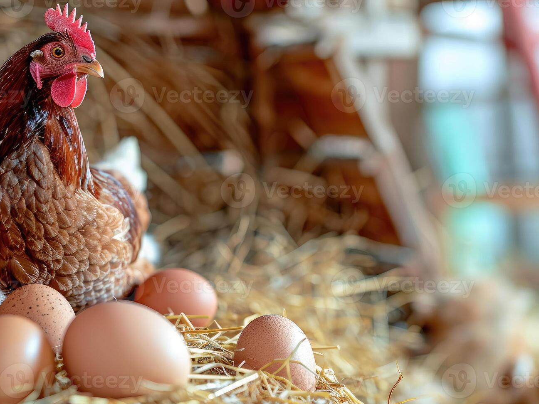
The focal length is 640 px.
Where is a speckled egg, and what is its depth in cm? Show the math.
Pixel: (124, 351)
Endpoints: (64, 346), (189, 356)
Apparent span = √((189 − 64)² + (356 − 346)²) = 125 px
True span ≈ 6.7 cm
Depth = focal length × true span ÷ apparent span = 640 × 6.7 ÷ 125 = 34.3 cm
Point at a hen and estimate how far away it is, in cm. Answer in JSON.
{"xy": [38, 188], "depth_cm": 39.8}
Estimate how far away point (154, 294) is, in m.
0.469
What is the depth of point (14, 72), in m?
0.403
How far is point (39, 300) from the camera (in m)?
0.380
